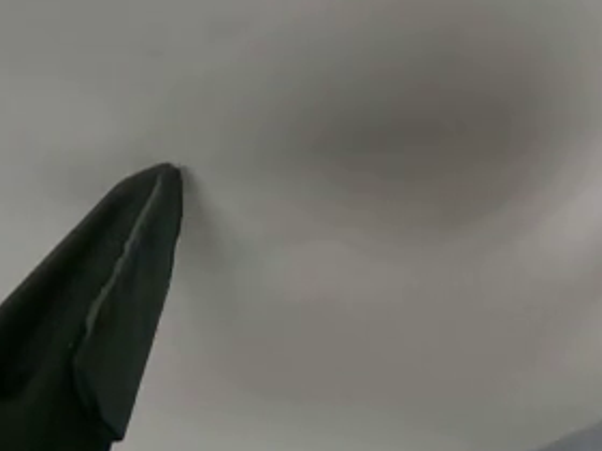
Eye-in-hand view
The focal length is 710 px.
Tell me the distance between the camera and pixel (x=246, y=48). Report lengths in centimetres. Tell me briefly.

In camera coordinates, pixel (x=246, y=48) has a depth of 13.8 centimeters.

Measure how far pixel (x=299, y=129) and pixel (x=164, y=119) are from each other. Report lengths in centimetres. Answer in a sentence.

A string stretched from pixel (x=299, y=129) to pixel (x=164, y=119) would measure 2.8 centimeters.

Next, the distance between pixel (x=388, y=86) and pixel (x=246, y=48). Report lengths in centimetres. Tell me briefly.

Straight-line distance, pixel (x=388, y=86) to pixel (x=246, y=48): 3.0 centimeters.

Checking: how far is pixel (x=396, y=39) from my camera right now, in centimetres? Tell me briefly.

Pixel (x=396, y=39) has a depth from the camera of 14.1 centimeters.

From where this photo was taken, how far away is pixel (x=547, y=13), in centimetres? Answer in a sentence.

The distance between the camera and pixel (x=547, y=13) comes out to 14.2 centimeters.

